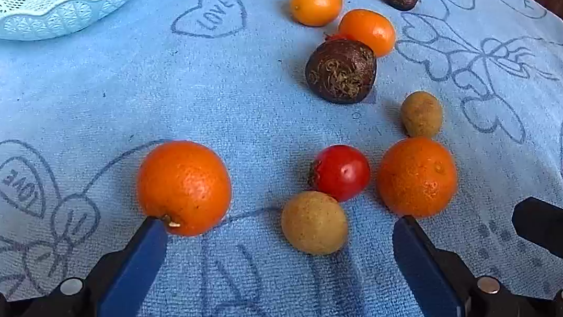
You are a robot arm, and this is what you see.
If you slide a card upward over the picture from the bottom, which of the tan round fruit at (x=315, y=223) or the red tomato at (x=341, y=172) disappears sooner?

The tan round fruit

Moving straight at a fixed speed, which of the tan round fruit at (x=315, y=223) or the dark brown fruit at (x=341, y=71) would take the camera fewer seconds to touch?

The tan round fruit

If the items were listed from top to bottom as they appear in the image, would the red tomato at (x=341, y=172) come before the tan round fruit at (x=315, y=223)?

Yes

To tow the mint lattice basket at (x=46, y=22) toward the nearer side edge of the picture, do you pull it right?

No

